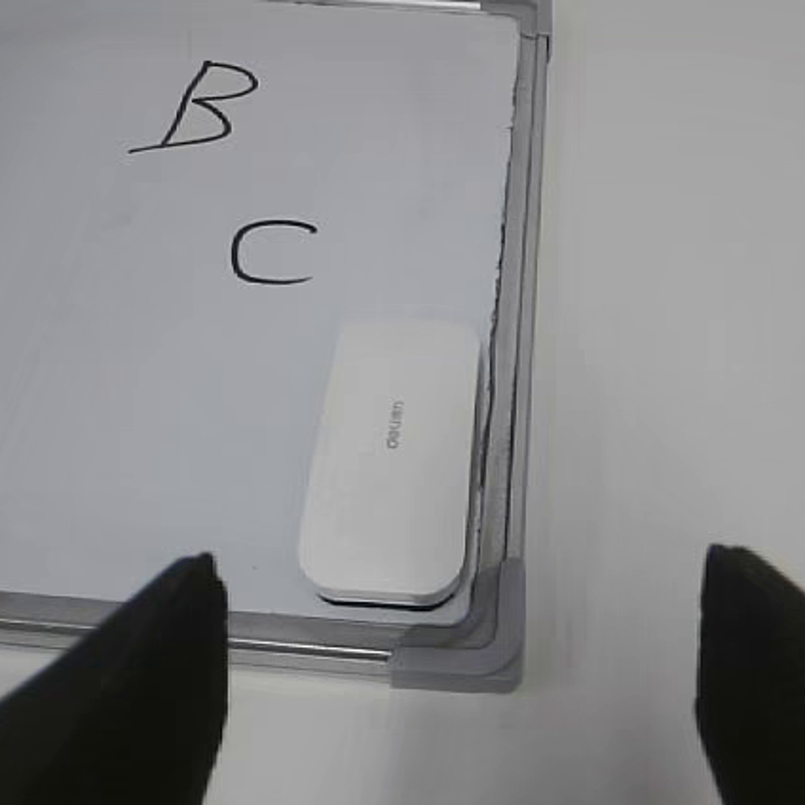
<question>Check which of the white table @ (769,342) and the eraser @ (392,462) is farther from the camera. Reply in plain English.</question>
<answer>Between the white table @ (769,342) and the eraser @ (392,462), the more distant from the lens is the white table.</answer>
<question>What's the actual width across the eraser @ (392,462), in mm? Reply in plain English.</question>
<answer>The width of the eraser @ (392,462) is 63mm.</answer>
